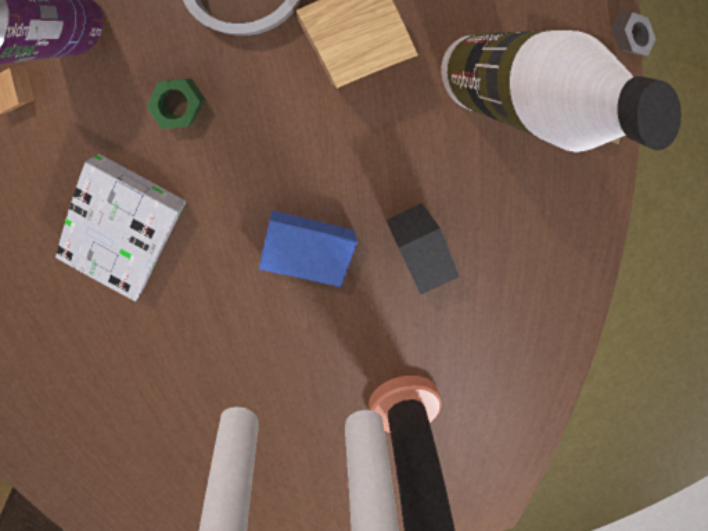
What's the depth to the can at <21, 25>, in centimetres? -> Approximately 14.5cm.
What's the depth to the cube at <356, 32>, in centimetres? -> Approximately 23.1cm.
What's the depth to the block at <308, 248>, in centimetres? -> Approximately 33.9cm.
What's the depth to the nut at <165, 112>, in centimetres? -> Approximately 28.2cm.
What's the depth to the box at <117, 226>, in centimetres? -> Approximately 30.4cm.
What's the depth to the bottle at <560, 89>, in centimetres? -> Approximately 16.3cm.
